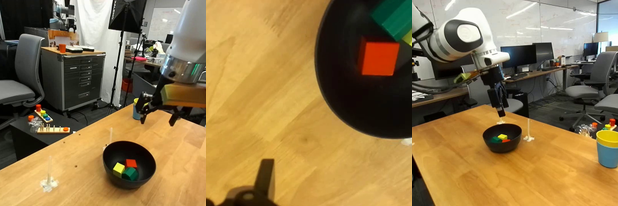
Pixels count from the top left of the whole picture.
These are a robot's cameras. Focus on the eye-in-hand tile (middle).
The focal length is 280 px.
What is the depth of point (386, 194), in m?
0.42
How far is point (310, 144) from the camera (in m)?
0.37
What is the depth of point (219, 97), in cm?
33.3
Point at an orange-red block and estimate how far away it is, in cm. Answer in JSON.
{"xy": [379, 58], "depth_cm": 28.3}
